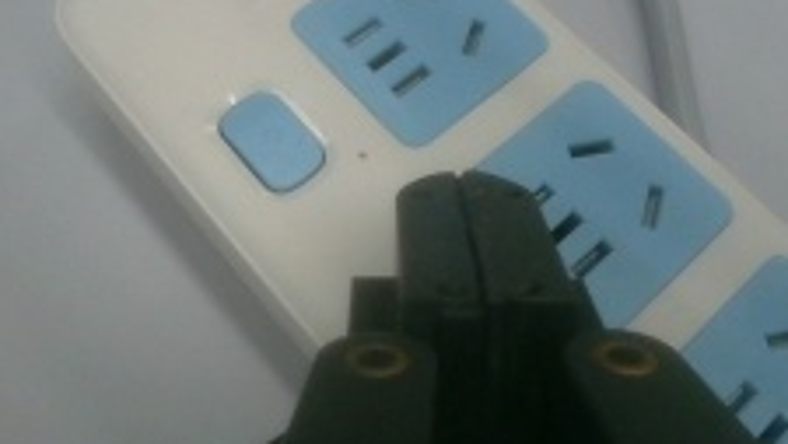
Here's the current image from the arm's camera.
Any idea how wide the pale blue switch button is? (Unit: meters) Digits only. 0.012
Let me know the depth of the pale blue switch button. (Unit: meters) Digits only. 0.125
